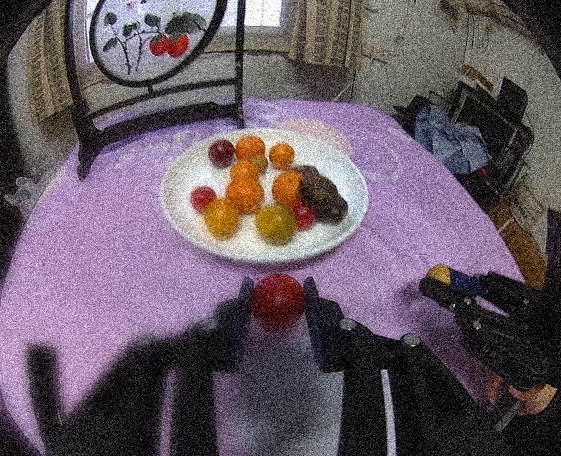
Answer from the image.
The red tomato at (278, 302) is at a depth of 4.1 inches.
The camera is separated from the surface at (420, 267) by 8.5 inches.
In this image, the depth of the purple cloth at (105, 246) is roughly 7.8 inches.
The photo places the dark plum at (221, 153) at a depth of 11.0 inches.
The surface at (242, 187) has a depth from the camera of 8.7 inches.
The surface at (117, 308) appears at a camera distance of 6.2 inches.
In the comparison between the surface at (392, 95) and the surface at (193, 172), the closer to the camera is the surface at (193, 172).
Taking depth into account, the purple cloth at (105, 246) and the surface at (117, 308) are 3.4 inches apart.
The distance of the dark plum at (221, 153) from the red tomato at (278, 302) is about 9.4 inches.
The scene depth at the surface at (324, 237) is 8.9 inches.
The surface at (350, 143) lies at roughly 14.5 inches from the camera.
